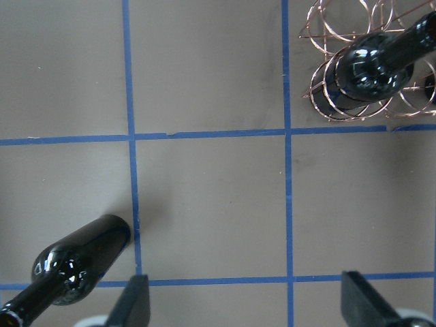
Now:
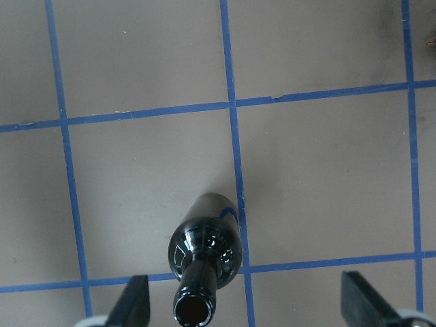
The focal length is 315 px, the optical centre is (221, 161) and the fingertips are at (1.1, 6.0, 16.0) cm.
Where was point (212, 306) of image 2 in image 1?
[24, 321]
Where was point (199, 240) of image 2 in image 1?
[58, 261]
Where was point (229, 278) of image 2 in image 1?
[81, 295]
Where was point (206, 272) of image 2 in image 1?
[42, 292]
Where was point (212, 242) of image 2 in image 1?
[69, 264]
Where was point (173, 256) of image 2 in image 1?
[33, 271]
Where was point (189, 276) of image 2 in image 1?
[20, 294]
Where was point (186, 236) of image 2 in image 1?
[49, 255]
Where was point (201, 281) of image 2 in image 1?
[28, 301]
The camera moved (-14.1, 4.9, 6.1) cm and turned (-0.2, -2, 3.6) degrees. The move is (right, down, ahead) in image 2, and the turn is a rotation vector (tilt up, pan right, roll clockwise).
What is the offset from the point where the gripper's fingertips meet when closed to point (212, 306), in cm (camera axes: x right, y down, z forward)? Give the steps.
Same point in image 1: (24, 321)
Lens distortion: small
Corrected for the turn = (24, 321) rotated by (0.2, 2, -3.6) degrees = (49, 328)
Disparity in x = 49 − 212 = -163 px
Pixels from centre = 49 − 221 = -172 px
Depth = (focal length × move right − pixels from centre × move ahead) / disparity = (315 × (-14.1) − (-172) × 6.1) / (-163) = (-4441.5 − (-1049.2)) / (-163) = -3392.3 / (-163) = 20.8 cm
Right of the camera = (x − centre x) × depth / focal length = (212 − 221) × 20.8 / 315 = -0.6 cm
Down from the camera = (y − centre y) × depth / focal length = (306 − 161) × 20.8 / 315 = 9.6 cm
Offset = (right, down, depth) − fingertips = (-0.6, 9.6, 20.8) − (1.1, 6.0, 16.0) = (-1.7, 3.6, 4.8) cm
Between the fingers? no
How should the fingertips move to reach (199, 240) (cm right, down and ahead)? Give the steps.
Same point in image 1: (58, 261)
Lens distortion: small
Corrected for the turn = (58, 261) rotated by (0.2, 2, -3.6) degrees = (78, 268)
Disparity in x = 78 − 199 = -121 px
Pixels from centre = 78 − 221 = -143 px
Depth = (focal length × move right − pixels from centre × move ahead) / disparity = (315 × (-14.1) − (-143) × 6.1) / (-121) = (-4441.5 − (-872.3)) / (-121) = -3569.2 / (-121) = 29.5 cm
Right of the camera = (x − centre x) × depth / focal length = (199 − 221) × 29.5 / 315 = -2.1 cm
Down from the camera = (y − centre y) × depth / focal length = (240 − 161) × 29.5 / 315 = 7.4 cm
Offset = (right, down, depth) − fingertips = (-2.1, 7.4, 29.5) − (1.1, 6.0, 16.0) = (-3.2, 1.4, 13.5) cm
Between the fingers? no
